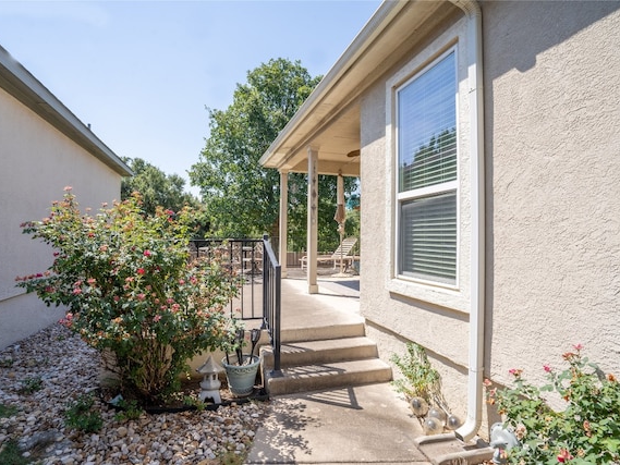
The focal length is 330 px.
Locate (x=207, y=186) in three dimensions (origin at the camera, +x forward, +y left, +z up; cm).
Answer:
(1536, 480, 214)

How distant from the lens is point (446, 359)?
2858 mm

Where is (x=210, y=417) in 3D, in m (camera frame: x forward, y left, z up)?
(2.83, 0.86, -1.59)

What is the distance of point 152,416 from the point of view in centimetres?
279

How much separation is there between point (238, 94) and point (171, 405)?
15.9 meters

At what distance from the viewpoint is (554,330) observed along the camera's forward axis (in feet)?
6.60

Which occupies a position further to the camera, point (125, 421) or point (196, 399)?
point (196, 399)

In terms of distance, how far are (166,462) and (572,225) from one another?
9.76 feet

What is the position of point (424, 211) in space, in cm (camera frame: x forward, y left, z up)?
(319, -108, 20)

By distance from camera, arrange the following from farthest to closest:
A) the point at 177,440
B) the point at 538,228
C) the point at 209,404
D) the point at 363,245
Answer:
the point at 363,245, the point at 209,404, the point at 177,440, the point at 538,228

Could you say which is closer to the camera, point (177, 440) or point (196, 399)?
point (177, 440)

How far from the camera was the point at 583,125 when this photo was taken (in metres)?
1.88

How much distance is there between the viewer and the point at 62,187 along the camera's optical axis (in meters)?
6.11

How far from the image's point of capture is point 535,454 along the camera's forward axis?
5.60 feet

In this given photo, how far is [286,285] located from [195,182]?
10.6 metres

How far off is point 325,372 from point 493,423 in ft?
4.86

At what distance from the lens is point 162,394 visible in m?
2.96

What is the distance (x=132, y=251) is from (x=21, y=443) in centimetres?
157

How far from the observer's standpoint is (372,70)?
3.86m

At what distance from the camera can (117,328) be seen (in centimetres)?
251

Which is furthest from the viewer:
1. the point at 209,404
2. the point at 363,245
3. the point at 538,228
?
the point at 363,245

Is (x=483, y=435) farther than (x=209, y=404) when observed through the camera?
No

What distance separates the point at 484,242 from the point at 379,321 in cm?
160
